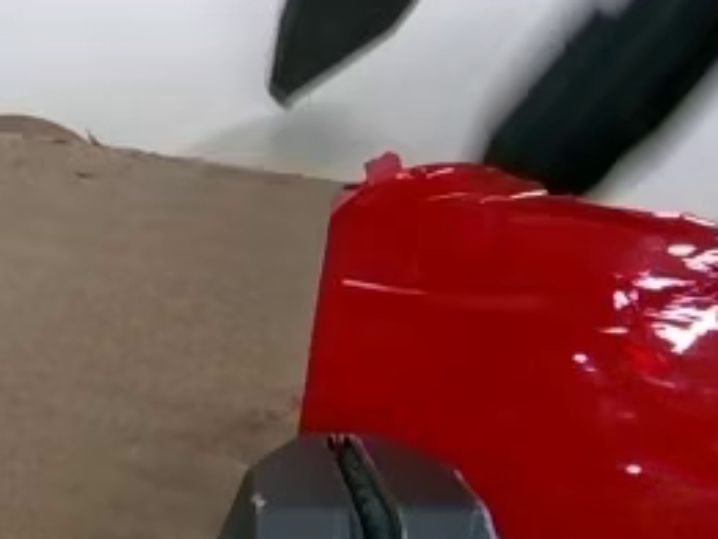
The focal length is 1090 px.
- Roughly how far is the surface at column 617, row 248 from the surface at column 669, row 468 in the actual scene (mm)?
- approx. 29 mm
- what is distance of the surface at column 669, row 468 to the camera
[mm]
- approx. 110 mm
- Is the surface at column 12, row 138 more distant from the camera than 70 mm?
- yes
